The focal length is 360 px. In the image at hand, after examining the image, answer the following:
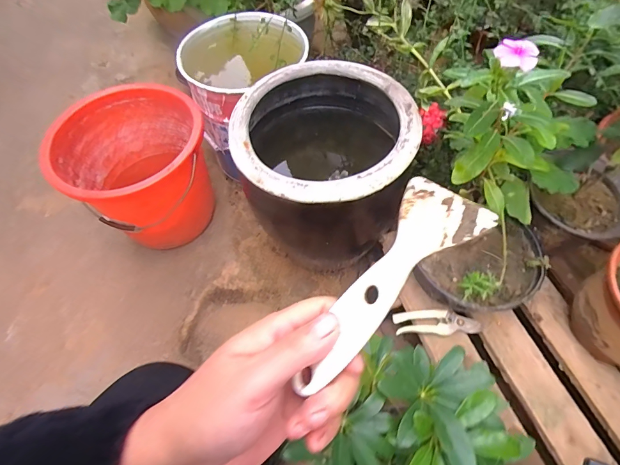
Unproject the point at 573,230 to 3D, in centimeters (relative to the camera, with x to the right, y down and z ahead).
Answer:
(45.7, -0.3, 62.3)

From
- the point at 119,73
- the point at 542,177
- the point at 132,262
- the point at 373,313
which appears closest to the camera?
the point at 373,313

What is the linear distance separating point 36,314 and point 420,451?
2.835ft

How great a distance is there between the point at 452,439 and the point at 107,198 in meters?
0.671

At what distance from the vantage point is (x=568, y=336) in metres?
0.659

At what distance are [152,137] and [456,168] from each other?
0.761 metres

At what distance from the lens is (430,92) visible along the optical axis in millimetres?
566

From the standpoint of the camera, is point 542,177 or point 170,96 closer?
point 542,177

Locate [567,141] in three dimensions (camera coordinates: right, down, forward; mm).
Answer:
(392, -139, 547)

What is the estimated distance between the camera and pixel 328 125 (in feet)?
2.730

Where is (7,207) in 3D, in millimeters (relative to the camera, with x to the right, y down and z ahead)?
(-811, -66, 961)

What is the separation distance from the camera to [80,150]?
2.638 ft

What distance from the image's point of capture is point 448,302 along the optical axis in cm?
66.0

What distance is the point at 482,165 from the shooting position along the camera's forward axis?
0.497m

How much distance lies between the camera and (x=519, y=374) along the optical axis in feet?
2.041

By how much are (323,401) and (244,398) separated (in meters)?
0.040

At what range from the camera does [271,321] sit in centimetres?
20.8

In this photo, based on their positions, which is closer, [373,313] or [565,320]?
[373,313]

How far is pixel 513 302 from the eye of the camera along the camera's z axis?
61.2 cm

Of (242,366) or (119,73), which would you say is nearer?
(242,366)

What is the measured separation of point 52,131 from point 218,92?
13.85 inches

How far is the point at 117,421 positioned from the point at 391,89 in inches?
24.91

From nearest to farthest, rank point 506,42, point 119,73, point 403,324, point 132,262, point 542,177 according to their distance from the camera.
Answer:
1. point 506,42
2. point 542,177
3. point 403,324
4. point 132,262
5. point 119,73
